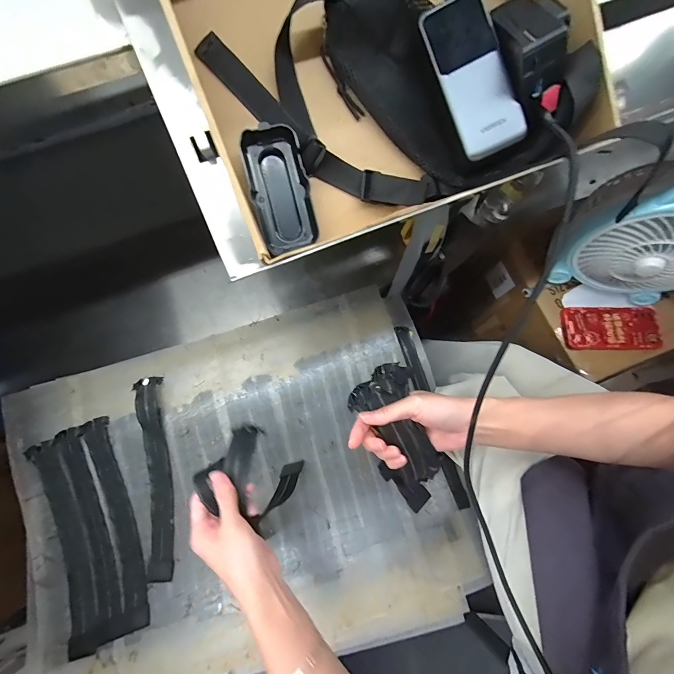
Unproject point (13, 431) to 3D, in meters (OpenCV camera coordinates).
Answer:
(-0.501, 0.146, 0.531)

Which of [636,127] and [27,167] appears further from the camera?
[27,167]

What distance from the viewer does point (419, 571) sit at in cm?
48.6

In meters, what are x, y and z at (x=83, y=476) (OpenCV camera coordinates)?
(-0.383, 0.210, 0.518)

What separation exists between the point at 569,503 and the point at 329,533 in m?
0.32

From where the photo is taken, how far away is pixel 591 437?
33.8 centimetres

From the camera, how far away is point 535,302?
0.66 meters

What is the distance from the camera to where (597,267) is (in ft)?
1.88

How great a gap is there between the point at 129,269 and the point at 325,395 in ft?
1.95

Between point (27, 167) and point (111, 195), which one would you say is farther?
point (111, 195)

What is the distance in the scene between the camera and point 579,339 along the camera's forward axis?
2.020 ft

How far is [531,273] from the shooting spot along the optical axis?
665 mm

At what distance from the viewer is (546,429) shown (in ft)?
1.14

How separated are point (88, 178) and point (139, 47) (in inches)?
43.27

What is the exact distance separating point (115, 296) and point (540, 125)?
878 mm

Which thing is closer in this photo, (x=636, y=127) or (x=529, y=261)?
(x=636, y=127)

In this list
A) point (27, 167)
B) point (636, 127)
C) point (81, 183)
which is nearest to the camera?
point (636, 127)

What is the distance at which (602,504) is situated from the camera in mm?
451

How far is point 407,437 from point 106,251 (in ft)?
2.63

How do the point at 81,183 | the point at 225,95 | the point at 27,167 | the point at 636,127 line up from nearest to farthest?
the point at 636,127
the point at 225,95
the point at 27,167
the point at 81,183

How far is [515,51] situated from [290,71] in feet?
0.62

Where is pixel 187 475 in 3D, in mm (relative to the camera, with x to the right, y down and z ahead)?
(-228, 211, 522)

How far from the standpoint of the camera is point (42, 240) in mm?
1106
